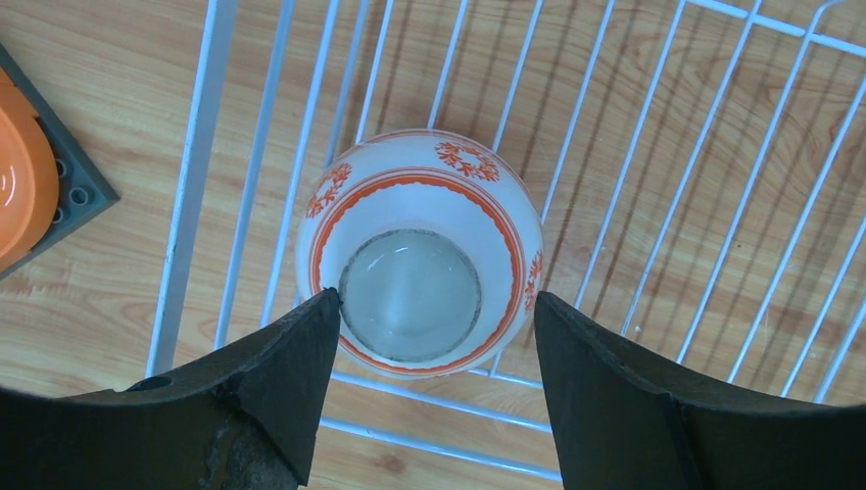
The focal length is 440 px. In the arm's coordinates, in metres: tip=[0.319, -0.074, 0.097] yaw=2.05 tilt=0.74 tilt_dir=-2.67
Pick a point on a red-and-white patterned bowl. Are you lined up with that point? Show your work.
Red-and-white patterned bowl: at (419, 234)
Where the gripper would land, going straight down: (436, 300)
Gap right in the image ≈ -0.005 m
Gap up in the image ≈ 0.024 m
Image right, in the arm's axes = (cos(yaw), sin(yaw)) = (cos(2.05), sin(2.05)) = (-0.461, 0.887)
Image up, in the arm's axes = (-sin(yaw), cos(yaw)) = (-0.887, -0.461)
Move = gap right × image right + gap up × image up = -0.005 × (-0.461, 0.887) + 0.024 × (-0.887, -0.461) = (-0.019, -0.015) m
Target = tip + move = (0.319, -0.074) + (-0.019, -0.015) = (0.300, -0.089) m
Length of the move = √((-0.019)² + (-0.015)²) = 0.024 m
Lined up (within 0.02 m)? 0.024 ≥ 0.02, so no
